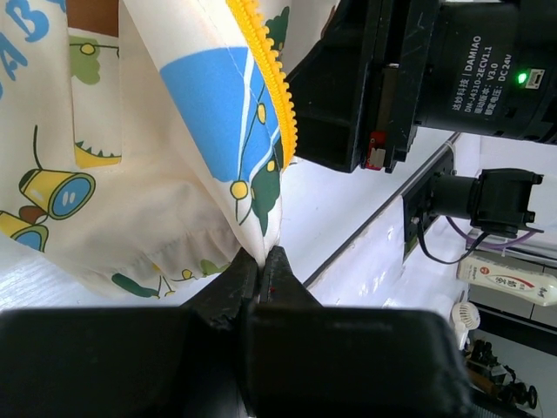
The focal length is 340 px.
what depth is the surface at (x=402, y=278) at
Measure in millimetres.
525 mm
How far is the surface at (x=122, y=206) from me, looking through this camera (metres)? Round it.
0.14 m
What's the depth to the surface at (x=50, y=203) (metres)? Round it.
0.13 m
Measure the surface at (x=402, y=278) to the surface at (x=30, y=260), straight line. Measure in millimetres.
486 mm
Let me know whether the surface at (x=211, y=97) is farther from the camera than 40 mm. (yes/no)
yes
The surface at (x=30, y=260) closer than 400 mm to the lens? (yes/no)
yes
